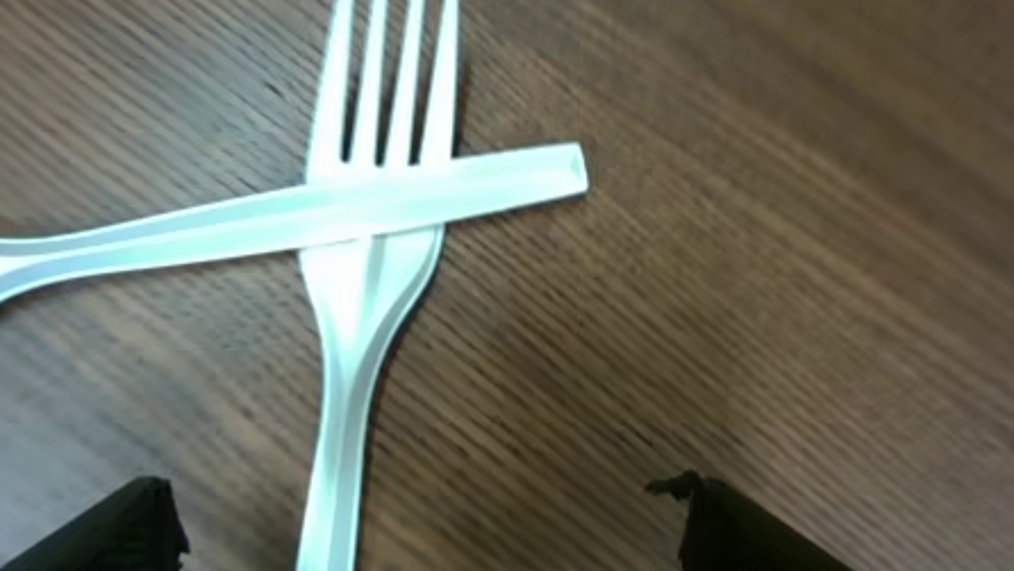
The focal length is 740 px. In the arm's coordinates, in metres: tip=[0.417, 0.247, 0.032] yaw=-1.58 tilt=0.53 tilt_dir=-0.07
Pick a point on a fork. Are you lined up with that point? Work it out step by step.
Fork: at (367, 274)
Going straight down, the gripper lands at: (421, 449)
Gap right in the picture ≈ -0.010 m
Gap up in the picture ≈ 0.033 m
Picture right, in the arm's axes = (cos(yaw), sin(yaw)) = (cos(-1.58), sin(-1.58)) = (-0.009, -1.000)
Picture up, in the arm's axes = (-sin(yaw), cos(yaw)) = (1.000, -0.009)
Move = gap right × picture right + gap up × picture up = -0.010 × (-0.009, -1.000) + 0.033 × (1.000, -0.009) = (0.033, 0.010) m
New position = tip + move = (0.417, 0.247) + (0.033, 0.010) = (0.450, 0.257) m
Distance to move = √(0.033² + 0.010²) = 0.034 m
Lined up (within 0.02 m)? 0.034 ≥ 0.02, so no
